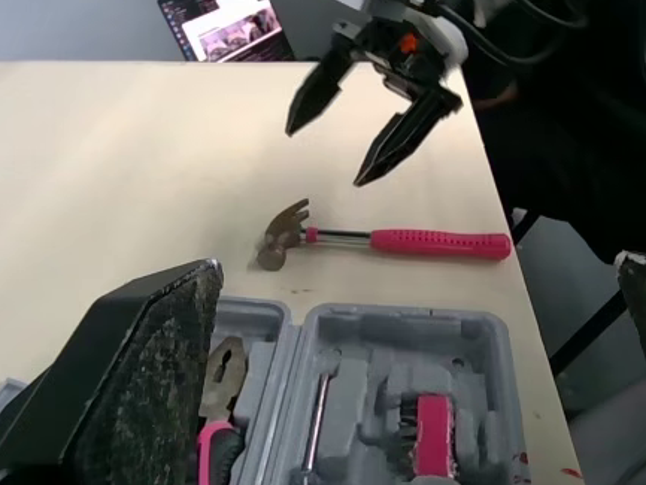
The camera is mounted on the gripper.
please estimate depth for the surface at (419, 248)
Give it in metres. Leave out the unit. 0.409
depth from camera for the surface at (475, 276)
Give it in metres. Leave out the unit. 0.393
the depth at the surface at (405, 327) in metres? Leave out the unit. 0.336
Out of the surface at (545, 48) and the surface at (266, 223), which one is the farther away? surface at (266, 223)
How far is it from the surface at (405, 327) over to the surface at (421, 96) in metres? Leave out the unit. 0.137
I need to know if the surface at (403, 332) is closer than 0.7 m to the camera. Yes
